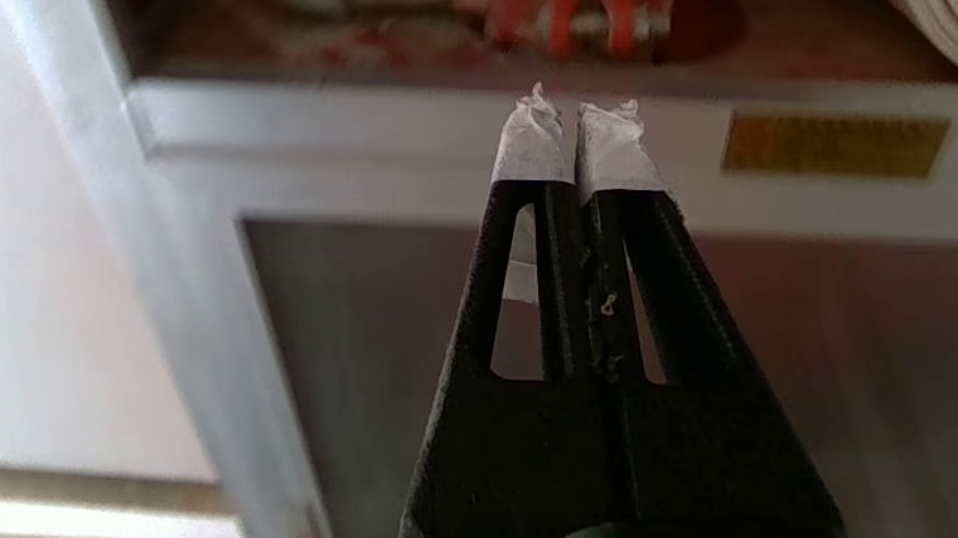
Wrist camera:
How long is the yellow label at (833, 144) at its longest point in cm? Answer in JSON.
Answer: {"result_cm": 9.3}
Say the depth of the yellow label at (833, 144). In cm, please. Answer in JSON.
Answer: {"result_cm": 36.1}
